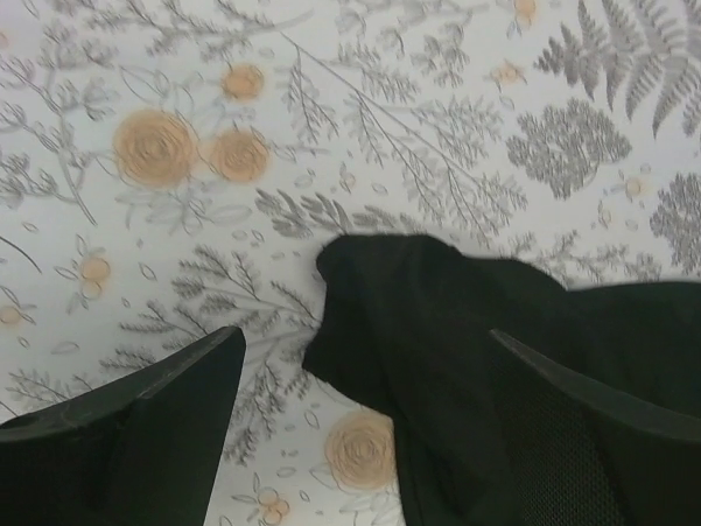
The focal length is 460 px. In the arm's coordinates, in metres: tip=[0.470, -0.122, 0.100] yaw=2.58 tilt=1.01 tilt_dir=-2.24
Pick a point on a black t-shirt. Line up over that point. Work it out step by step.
Black t-shirt: pixel (432, 316)
Going straight down, the gripper lands at: (334, 339)
Offset right in the image ≈ 0.045 m
Offset up in the image ≈ 0.012 m
Image right, in the arm's axes = (cos(yaw), sin(yaw)) = (cos(2.58), sin(2.58)) = (-0.846, 0.533)
Image up, in the arm's axes = (-sin(yaw), cos(yaw)) = (-0.533, -0.846)
Move = offset right × image right + offset up × image up = 0.045 × (-0.846, 0.533) + 0.012 × (-0.533, -0.846) = (-0.044, 0.014) m
New position = tip + move = (0.470, -0.122) + (-0.044, 0.014) = (0.426, -0.108) m
Distance to move = √((-0.044)² + 0.014²) = 0.046 m
Lined up to begin with (within 0.02 m)? 0.046 ≥ 0.02, so no
